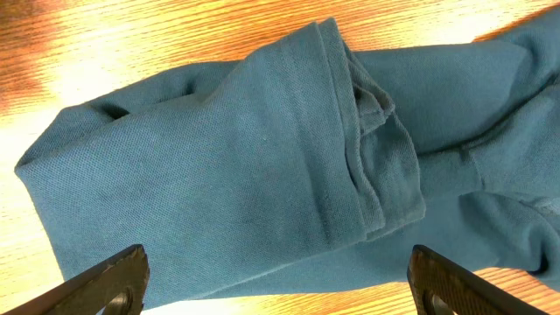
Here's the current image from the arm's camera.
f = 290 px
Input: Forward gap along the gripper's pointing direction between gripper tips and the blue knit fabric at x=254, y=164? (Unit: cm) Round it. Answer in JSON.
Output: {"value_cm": 8}
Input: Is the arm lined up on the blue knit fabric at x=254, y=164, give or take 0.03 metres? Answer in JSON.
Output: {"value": true}
